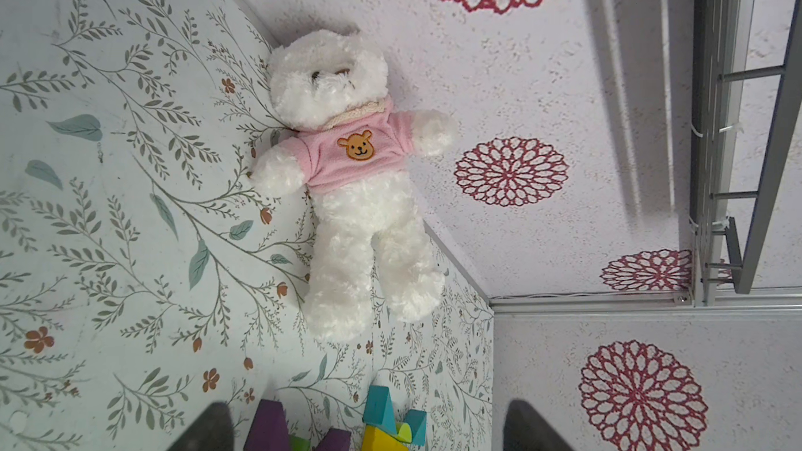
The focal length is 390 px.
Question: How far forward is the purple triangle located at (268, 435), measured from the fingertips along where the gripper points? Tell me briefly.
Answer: 14.8 centimeters or so.

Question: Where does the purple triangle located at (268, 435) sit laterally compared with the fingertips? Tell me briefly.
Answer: Something like 9.0 centimeters left.

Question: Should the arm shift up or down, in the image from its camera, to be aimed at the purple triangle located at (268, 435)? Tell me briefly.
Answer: Should be down.

